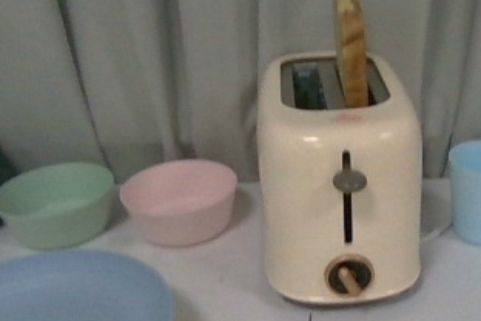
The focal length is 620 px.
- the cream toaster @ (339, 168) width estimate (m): 0.123
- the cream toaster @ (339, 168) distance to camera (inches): 17.6
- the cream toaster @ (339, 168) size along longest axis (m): 0.186
